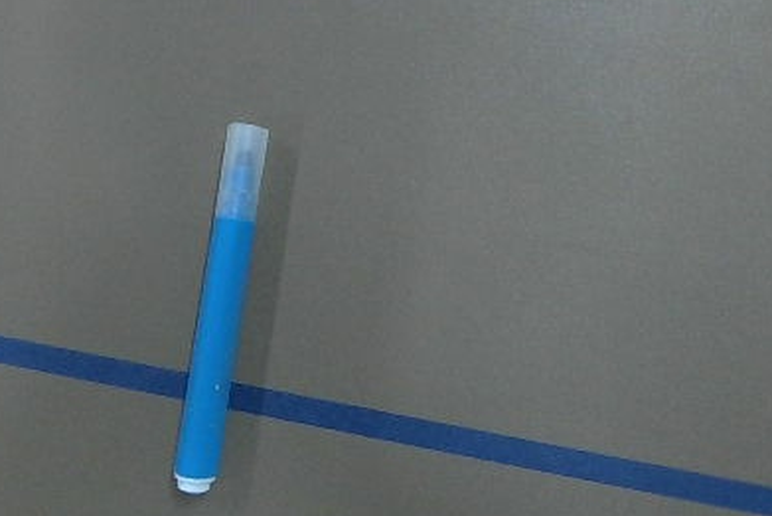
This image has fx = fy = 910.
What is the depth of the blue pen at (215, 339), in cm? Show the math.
True span ≈ 13.4 cm
Endpoints: (192, 493), (249, 124)
Span in the image = √((249 - 192)² + (493 - 124)²) = 373 px
Depth = focal length × true span / span in the image = 910 × 13.4 / 373 = 32.7 cm
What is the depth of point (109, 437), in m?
0.339
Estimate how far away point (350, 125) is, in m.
0.348
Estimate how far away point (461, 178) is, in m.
0.342
